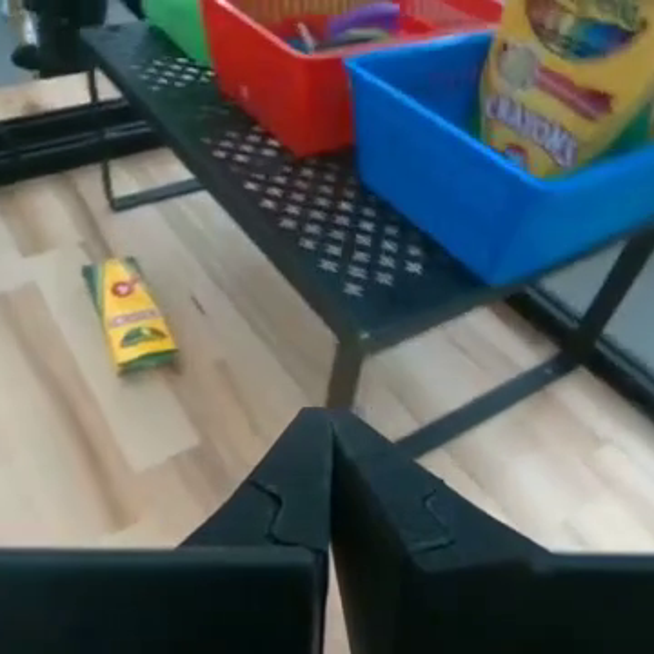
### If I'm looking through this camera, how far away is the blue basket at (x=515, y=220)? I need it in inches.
roughly 8.0 inches

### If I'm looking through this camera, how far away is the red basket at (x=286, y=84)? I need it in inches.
roughly 10.5 inches

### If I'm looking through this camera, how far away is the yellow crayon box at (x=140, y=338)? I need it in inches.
roughly 14.5 inches

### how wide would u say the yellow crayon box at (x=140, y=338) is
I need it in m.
roughly 0.036 meters

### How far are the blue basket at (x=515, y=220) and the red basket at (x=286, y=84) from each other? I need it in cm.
roughly 12.5 centimeters

